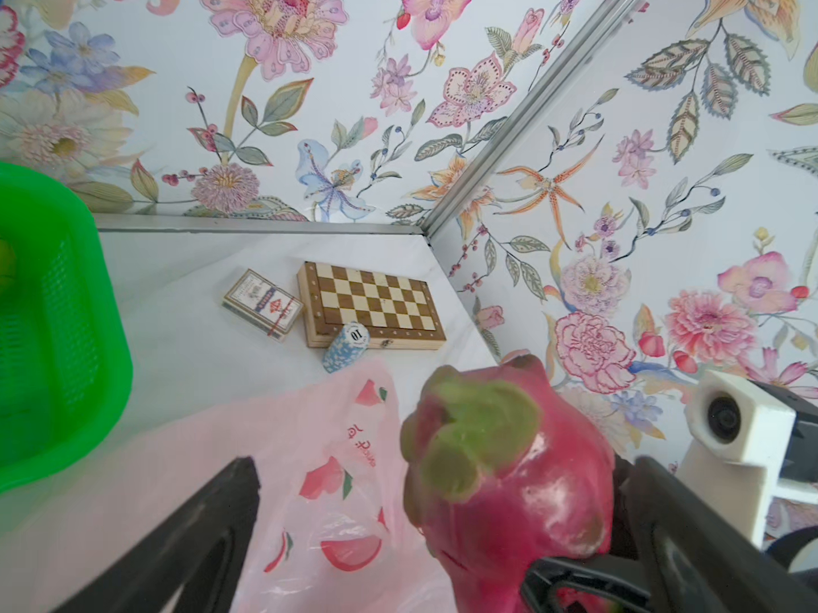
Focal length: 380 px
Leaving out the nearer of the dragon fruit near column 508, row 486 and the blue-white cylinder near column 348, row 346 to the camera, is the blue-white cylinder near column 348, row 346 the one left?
Yes.
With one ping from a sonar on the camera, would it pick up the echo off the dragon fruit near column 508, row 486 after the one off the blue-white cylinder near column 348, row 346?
No.
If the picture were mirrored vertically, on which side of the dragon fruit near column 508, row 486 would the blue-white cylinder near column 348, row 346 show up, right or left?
Left.
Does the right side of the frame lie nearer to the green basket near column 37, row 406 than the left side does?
No.
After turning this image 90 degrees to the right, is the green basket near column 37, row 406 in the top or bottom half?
Top.
